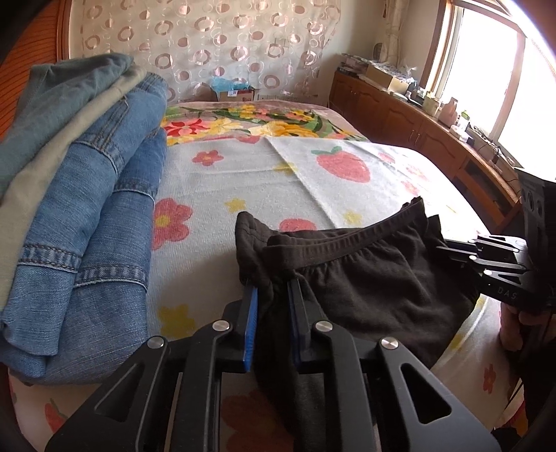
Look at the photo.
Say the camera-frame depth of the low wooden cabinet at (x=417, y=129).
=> 104.5 centimeters
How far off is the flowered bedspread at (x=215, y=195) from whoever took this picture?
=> 18.9 centimeters
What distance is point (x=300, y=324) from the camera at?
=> 7.6 centimeters
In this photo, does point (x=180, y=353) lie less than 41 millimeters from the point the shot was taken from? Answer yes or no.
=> no
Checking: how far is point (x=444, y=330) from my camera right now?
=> 11.2 centimeters
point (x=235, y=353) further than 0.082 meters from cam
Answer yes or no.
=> no
